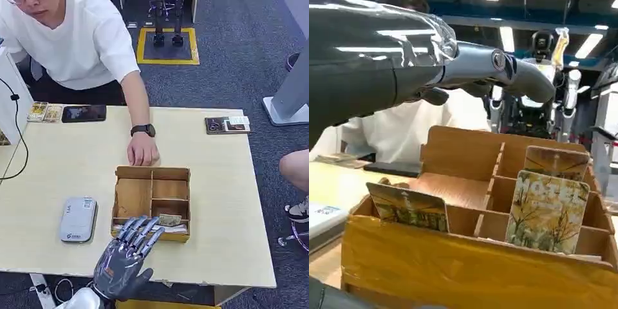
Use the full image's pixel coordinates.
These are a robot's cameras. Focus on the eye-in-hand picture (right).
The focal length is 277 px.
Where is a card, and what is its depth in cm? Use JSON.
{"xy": [546, 210], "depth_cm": 20.9}
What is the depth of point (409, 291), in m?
0.20
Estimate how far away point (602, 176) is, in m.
3.19
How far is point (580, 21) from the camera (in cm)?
364.1
